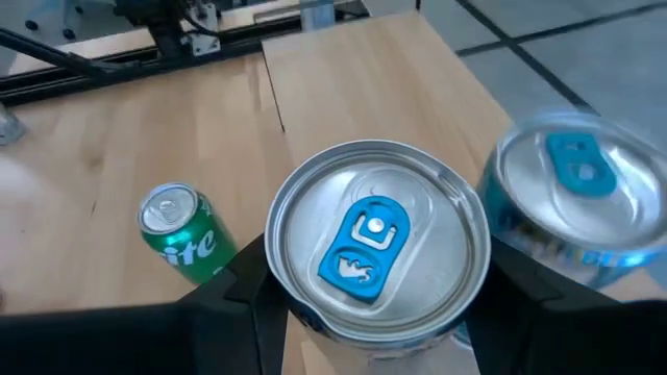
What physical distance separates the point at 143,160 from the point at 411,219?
544 millimetres

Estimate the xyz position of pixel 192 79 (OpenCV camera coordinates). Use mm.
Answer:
(-275, -214, 654)

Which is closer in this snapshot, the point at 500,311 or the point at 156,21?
the point at 500,311

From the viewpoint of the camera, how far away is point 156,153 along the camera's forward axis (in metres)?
0.53

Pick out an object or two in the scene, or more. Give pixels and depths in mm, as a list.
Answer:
- blue-tabbed can (377, 250): 82 mm

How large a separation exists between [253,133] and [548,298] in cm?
52.5

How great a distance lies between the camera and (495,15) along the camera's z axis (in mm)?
2103

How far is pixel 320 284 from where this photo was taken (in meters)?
0.08

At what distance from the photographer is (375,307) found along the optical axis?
0.08 meters

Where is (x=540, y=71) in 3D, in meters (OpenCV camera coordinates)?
(1.070, -0.608, 1.725)

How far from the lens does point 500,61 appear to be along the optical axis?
70.65 inches

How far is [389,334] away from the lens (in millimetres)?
75

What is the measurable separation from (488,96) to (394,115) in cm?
9.5

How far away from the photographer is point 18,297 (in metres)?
0.40

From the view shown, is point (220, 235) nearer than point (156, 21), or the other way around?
point (220, 235)

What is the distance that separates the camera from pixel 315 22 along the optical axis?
53.0cm

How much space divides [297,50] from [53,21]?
292.4 cm

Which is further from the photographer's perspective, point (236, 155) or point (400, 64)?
point (236, 155)
